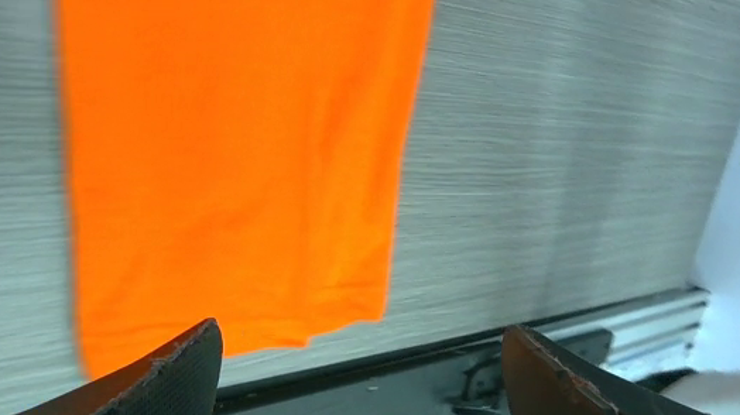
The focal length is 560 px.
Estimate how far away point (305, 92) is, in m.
0.286
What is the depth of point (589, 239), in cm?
48.9
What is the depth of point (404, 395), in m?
0.423
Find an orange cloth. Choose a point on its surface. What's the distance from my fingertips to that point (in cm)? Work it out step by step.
Where the fingertips would meet: at (365, 339), depth ≈ 14.9 cm
Orange cloth: at (243, 64), depth ≈ 26.4 cm
Forward = object depth - fingertip depth = 26.4 - 14.9 = 11.5 cm
Right of the fingertips ≈ -6.1 cm
Down from the fingertips ≈ -11.7 cm
Total distance = √(forward² + right² + down²) = √(11.5² + (-6.1)² + (-11.7)²) = 17.5 cm
